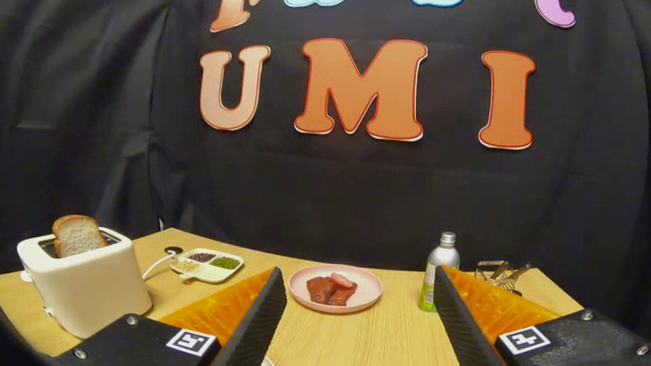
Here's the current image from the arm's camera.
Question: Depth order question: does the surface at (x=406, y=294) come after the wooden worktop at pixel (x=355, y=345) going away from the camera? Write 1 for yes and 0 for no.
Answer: 1

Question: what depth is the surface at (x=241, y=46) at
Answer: Somewhere near 91.2 cm.

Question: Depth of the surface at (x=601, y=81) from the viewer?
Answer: I'd say 57.1 cm.

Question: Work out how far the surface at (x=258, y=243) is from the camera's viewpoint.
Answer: Depth: 96.7 cm.

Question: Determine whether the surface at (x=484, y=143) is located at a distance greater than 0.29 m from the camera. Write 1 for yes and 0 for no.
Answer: 1

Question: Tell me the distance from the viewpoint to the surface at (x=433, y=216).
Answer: About 76.0 cm from the camera.

